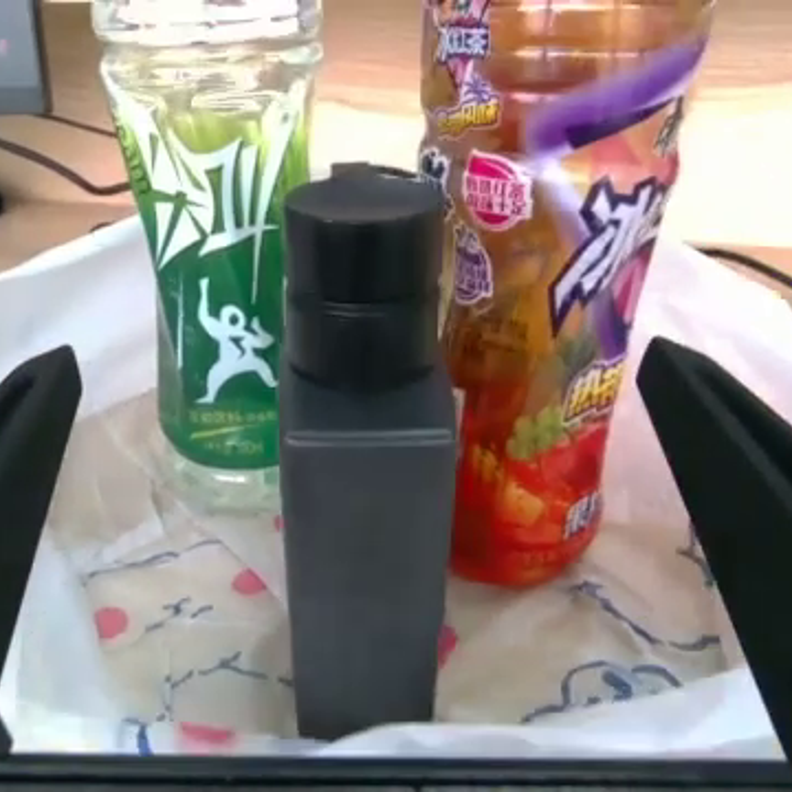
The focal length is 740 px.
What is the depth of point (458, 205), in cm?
17.9
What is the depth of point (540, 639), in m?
0.21
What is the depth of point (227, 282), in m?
0.23
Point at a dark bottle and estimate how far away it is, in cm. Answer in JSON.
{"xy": [366, 386], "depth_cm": 14.1}
